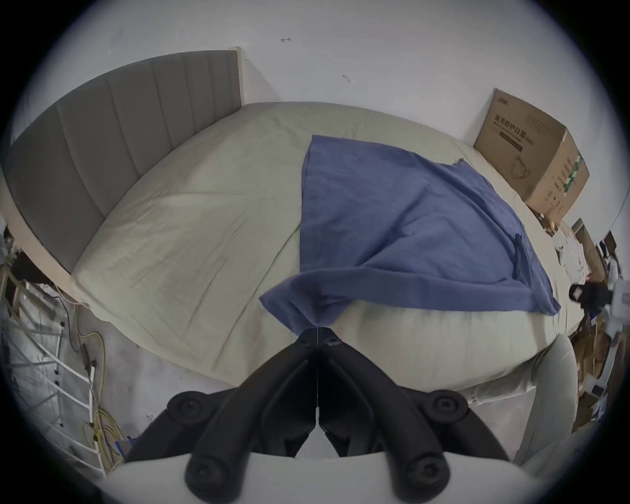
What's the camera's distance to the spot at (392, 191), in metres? 0.315 metres
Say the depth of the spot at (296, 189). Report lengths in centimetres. 30.0 centimetres
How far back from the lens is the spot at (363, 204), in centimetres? 28.6 centimetres
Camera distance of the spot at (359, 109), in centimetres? 77.3 centimetres
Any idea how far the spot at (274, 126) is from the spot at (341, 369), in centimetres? 64.9 centimetres
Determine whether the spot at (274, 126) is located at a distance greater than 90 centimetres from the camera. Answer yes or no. no
